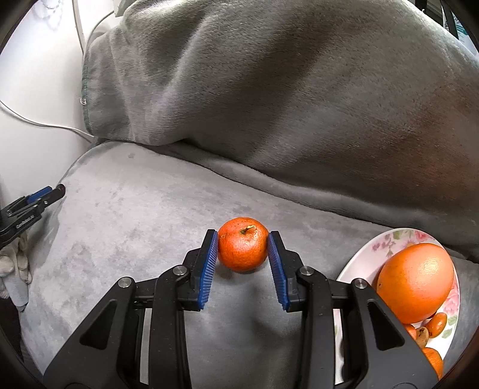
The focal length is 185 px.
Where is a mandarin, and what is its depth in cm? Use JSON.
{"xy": [242, 244], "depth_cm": 11.0}
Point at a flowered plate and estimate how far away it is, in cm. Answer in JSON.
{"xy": [386, 243], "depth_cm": 11.1}
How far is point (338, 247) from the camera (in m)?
0.141
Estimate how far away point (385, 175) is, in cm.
11.4
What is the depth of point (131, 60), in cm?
14.2
